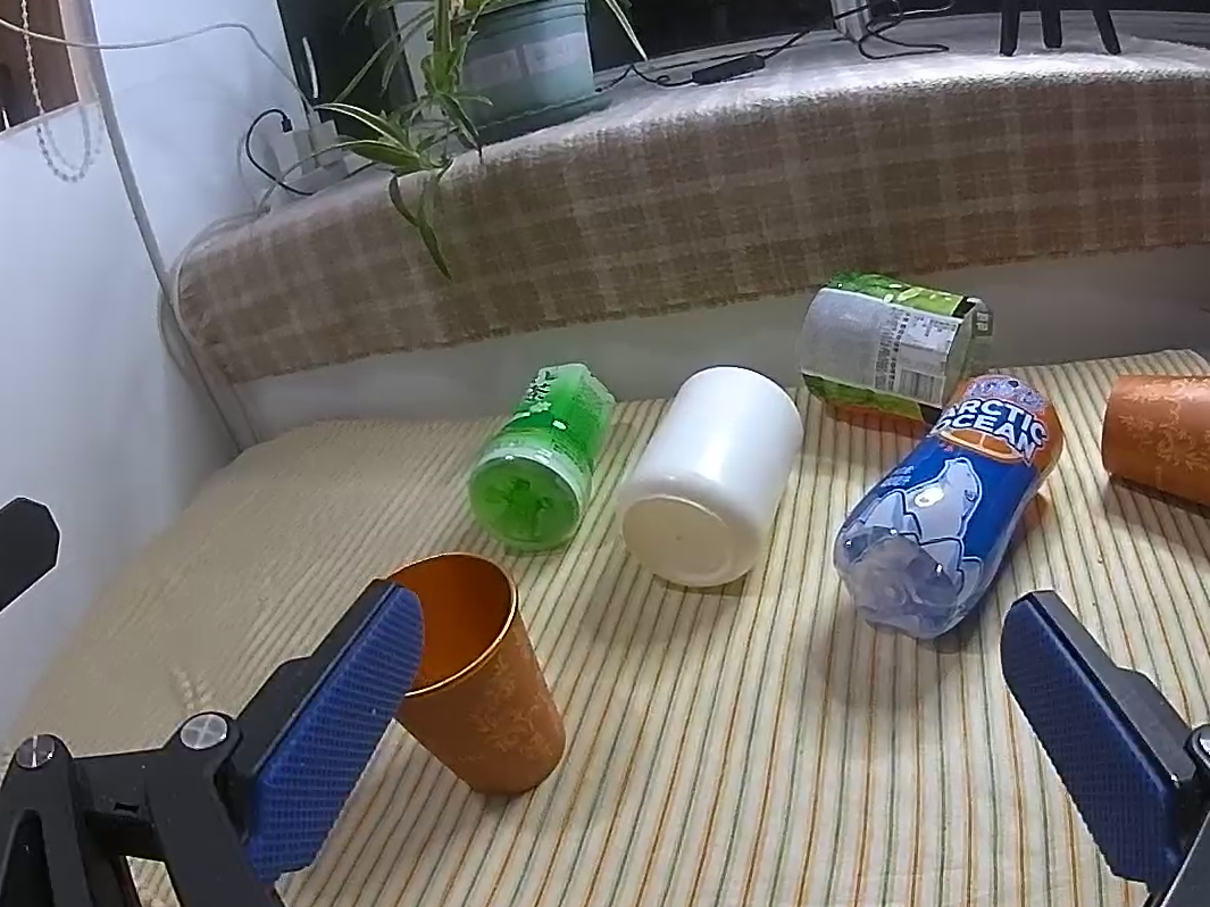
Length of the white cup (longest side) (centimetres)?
11.5 cm
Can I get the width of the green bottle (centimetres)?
5.8 cm
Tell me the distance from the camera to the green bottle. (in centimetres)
36.1 cm
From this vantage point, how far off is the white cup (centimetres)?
30.6 cm
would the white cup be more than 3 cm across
yep
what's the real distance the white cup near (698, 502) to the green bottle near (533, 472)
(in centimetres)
10.3 cm
